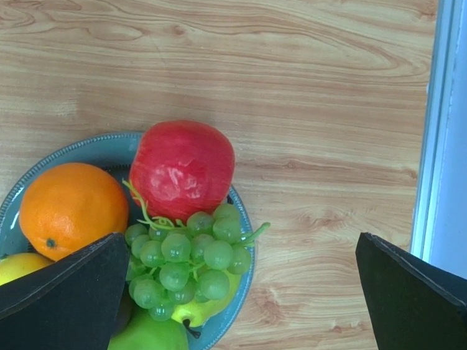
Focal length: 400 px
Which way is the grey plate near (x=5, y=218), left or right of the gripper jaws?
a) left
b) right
a
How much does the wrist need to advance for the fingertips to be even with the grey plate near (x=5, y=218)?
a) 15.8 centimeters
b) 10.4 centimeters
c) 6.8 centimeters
b
